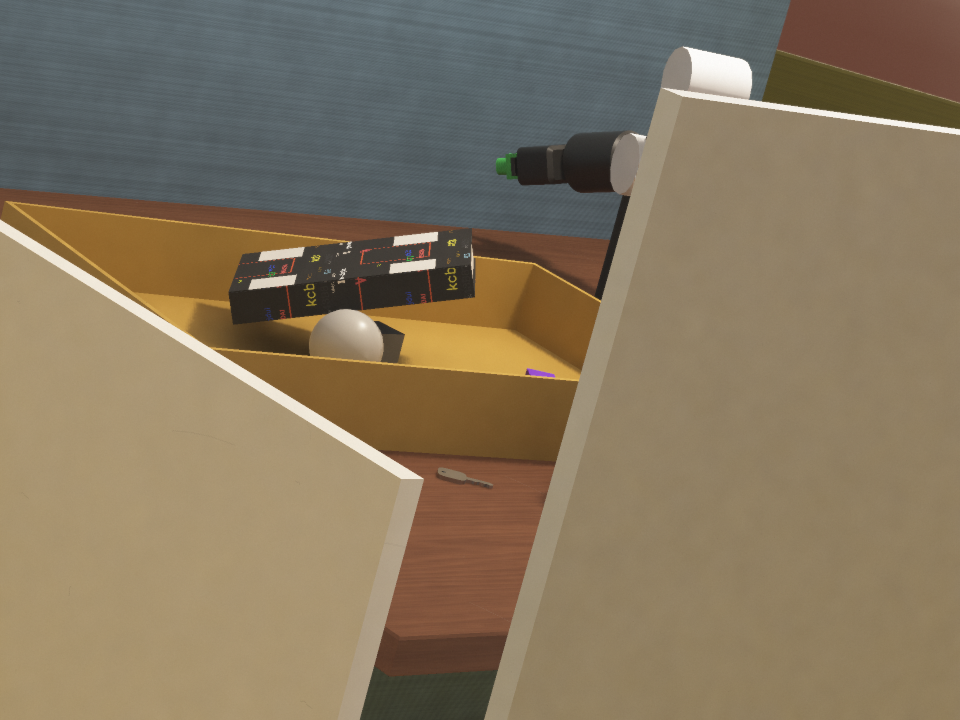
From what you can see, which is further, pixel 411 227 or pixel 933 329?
pixel 411 227

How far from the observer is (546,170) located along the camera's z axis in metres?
3.08

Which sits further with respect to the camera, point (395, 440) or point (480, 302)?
point (480, 302)

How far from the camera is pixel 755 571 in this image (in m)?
1.90

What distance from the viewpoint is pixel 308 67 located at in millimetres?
3082

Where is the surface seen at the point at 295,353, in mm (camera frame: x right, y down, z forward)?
(-169, -6, 2529)

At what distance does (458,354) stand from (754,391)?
2.893 ft

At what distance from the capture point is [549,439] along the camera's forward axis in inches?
94.64

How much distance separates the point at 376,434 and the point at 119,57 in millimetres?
782

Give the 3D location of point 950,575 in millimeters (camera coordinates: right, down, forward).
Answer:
(349, 160, 2046)

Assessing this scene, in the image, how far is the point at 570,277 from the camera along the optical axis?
319.6 centimetres

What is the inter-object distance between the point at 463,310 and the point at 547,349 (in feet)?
0.31

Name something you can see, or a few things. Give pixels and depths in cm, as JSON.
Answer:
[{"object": "book", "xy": [353, 276], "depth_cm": 247.0}, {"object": "key", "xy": [459, 478], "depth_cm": 227.5}]

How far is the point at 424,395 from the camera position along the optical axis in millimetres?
2314

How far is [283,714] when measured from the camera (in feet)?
6.23

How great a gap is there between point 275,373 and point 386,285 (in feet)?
0.87

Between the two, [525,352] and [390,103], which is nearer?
[525,352]

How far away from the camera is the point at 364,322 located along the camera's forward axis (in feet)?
8.03
